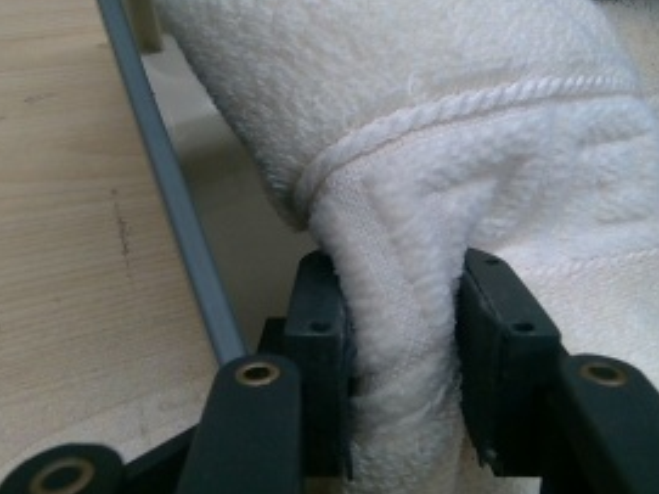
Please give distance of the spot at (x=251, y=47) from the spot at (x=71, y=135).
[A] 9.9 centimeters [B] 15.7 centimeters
B
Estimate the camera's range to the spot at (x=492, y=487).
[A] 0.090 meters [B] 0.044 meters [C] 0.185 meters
A
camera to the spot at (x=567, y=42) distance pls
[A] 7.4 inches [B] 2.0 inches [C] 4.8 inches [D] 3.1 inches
C
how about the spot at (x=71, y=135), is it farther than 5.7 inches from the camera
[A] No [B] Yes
B
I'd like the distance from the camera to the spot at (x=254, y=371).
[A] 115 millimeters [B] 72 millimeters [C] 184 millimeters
B
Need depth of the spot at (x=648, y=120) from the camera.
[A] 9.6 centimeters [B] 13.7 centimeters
B
